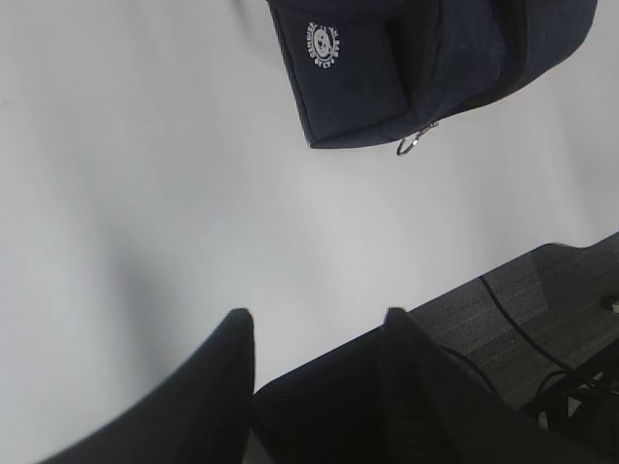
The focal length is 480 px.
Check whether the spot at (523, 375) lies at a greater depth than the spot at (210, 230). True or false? true
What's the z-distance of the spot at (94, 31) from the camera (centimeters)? 27.8cm
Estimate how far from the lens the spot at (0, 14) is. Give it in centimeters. 26.2cm
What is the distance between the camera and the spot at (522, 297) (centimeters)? 107.8cm
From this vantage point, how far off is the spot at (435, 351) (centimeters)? 9.6cm
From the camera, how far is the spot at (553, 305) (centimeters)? 110.3cm
